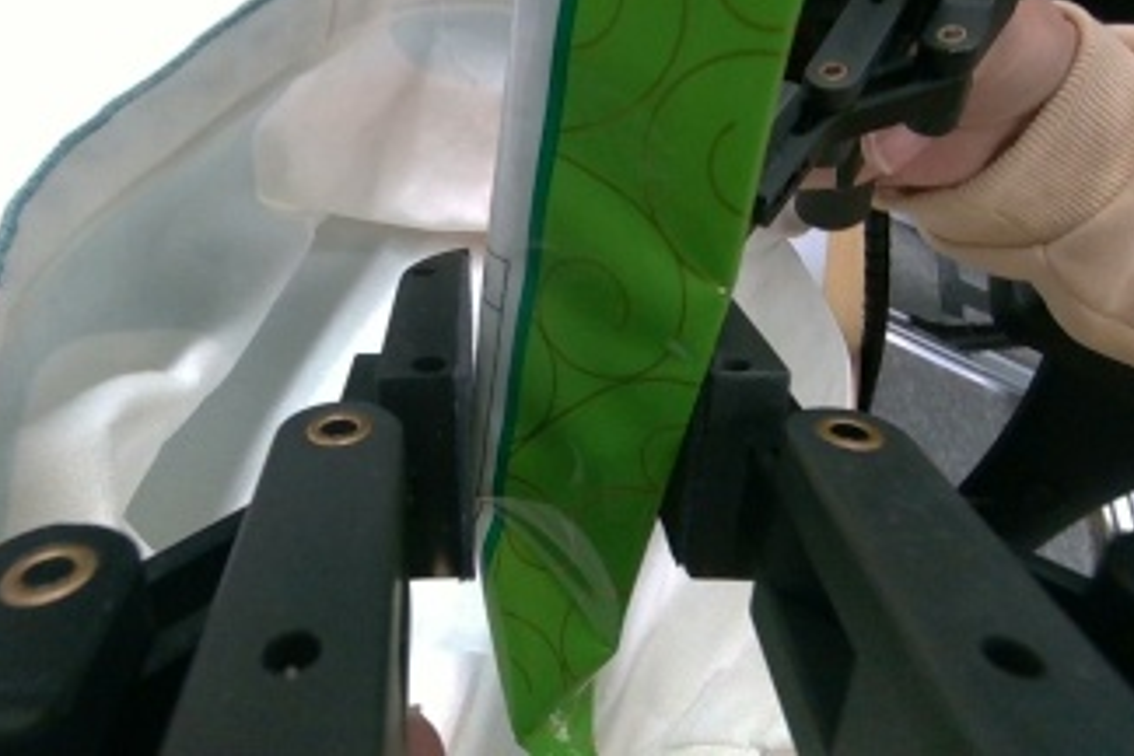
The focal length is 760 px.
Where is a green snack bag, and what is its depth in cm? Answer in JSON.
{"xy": [656, 5], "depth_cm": 6.7}
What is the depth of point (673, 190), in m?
0.07
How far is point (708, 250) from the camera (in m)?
0.08
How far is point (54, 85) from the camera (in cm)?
33.5
